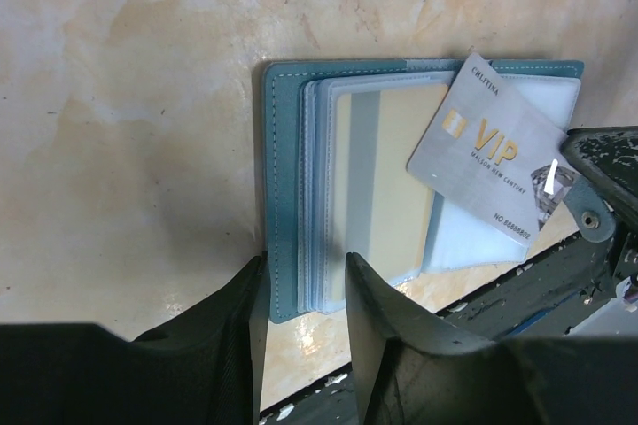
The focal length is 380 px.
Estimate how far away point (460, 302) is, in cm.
24.6
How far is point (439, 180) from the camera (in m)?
0.16
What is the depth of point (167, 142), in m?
0.12
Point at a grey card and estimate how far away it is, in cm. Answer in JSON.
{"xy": [486, 158], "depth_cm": 16.7}
